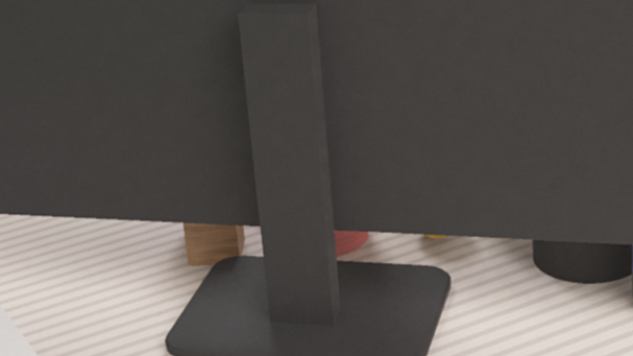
What depth does the camera see the spot at (204, 314) at? No need to be exact. Write numbers in words.
Answer:
one thousand two hundred twenty-three millimetres
What is the direct line distance between the spot at (204, 314) and the monitor located at (322, 107)? No need to be exact. Write numbers in words.
Answer:
two hundred twenty millimetres
Can you tell how far the spot at (154, 131) is from the camera? No need to be exact. Write numbers in words.
Answer:
one thousand one hundred eighty-five millimetres
Can you tell how far the monitor located at (322, 107) is from the camera? No need to be exact. Write numbers in words.
Answer:
one thousand one hundred thirty-one millimetres
